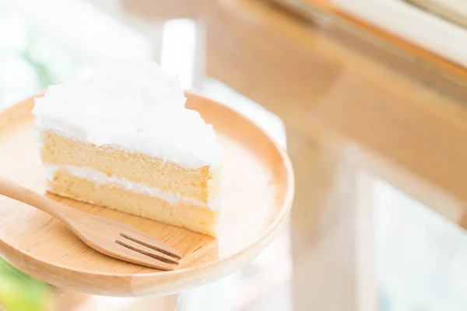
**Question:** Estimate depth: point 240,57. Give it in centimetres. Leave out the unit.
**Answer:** 68.9

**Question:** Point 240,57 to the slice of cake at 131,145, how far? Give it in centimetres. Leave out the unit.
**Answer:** 19.3

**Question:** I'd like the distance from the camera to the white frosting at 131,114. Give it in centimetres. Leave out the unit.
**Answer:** 52.6

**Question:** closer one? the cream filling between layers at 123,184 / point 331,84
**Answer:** cream filling between layers at 123,184

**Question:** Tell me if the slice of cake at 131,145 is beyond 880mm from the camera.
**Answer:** No

